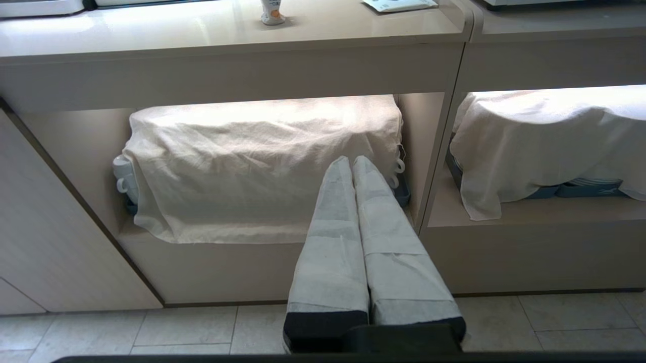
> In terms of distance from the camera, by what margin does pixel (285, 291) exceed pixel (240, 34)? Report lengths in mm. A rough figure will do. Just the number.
523
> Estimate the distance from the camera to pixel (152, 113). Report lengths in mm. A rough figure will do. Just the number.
898
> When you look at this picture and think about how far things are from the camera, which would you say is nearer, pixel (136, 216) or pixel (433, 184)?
pixel (433, 184)
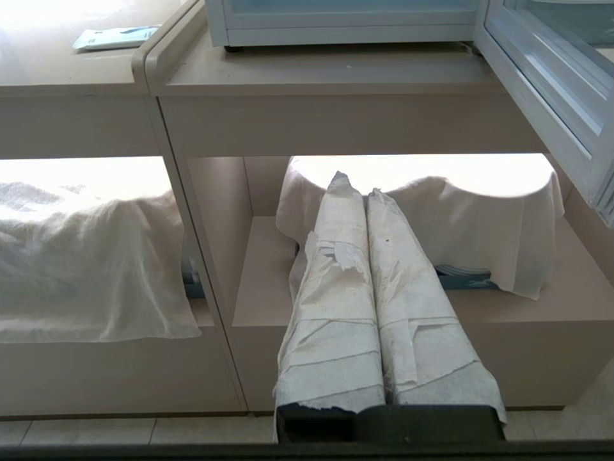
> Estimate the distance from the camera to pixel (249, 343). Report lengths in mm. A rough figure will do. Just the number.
874
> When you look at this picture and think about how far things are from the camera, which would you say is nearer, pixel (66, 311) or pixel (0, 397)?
pixel (66, 311)
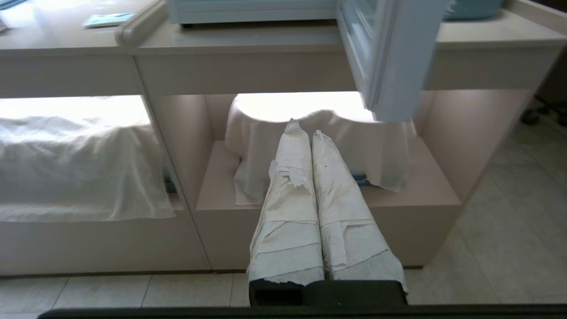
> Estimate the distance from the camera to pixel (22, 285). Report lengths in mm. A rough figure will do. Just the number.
1110
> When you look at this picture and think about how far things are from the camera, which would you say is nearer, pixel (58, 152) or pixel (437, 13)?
pixel (437, 13)
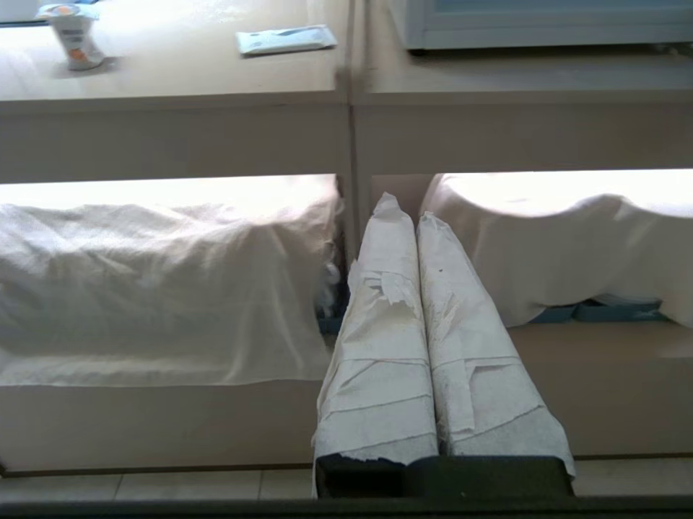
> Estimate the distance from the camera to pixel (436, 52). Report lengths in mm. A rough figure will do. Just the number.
568
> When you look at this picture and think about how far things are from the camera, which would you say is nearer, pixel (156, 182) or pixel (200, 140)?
pixel (200, 140)
